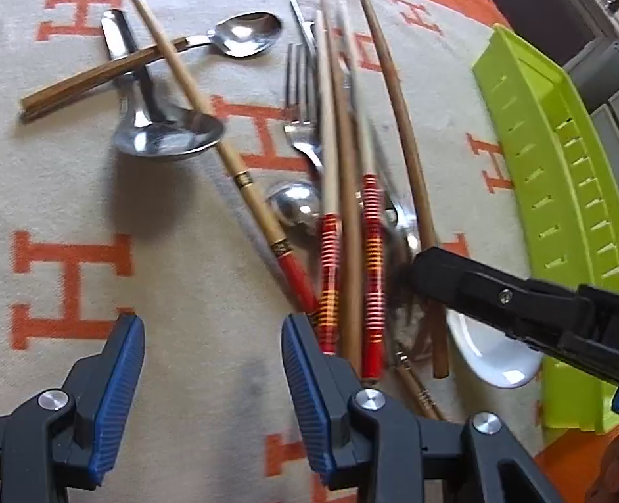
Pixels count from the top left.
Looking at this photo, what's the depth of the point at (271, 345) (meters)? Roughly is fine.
0.15 meters.
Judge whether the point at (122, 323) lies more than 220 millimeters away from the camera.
No.
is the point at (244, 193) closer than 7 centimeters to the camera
No.
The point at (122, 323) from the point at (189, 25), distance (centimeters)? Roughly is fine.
17 centimeters.
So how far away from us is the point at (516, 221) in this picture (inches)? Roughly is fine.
10 inches.
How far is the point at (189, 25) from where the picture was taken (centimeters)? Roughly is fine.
19 centimeters.
